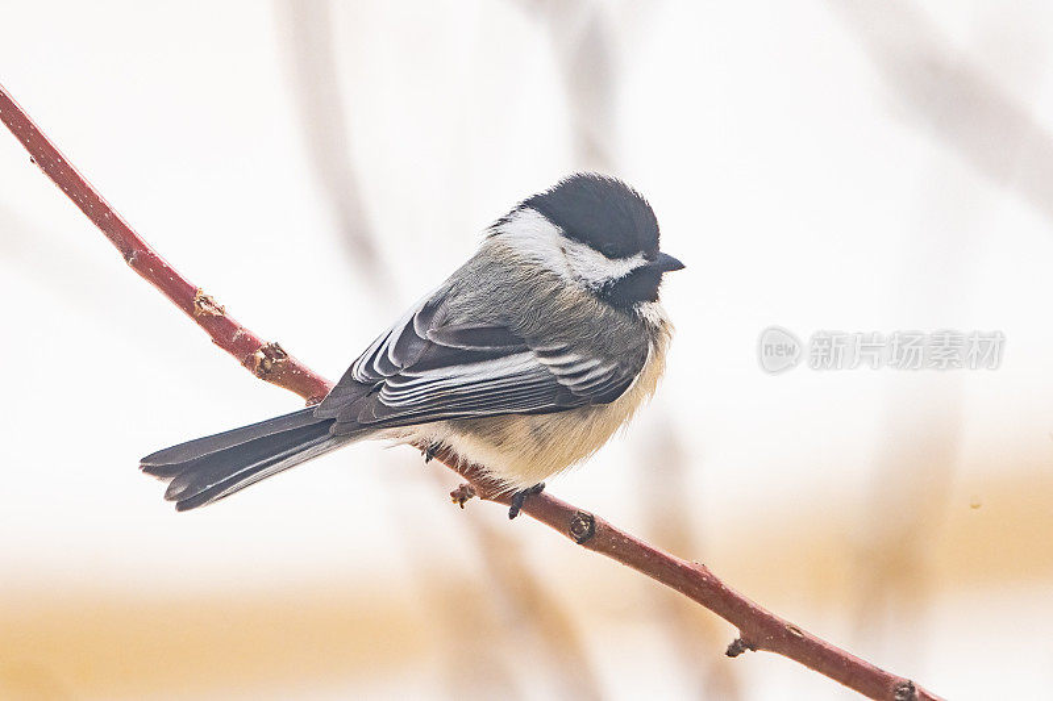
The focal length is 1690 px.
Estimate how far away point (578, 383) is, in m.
0.34
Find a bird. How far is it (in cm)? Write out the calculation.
Position in the image: (487, 358)
Edge pixels: (179, 508), (681, 263)
Size in pixels = √((681 - 179)² + (508 - 263)²) = 559 px
Real size ≈ 11.2 cm
Depth = focal length × real size / size in pixels = 1690 × 11.2 / 559 = 33.9 cm
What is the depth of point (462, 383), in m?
0.34
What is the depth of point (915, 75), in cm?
34.3
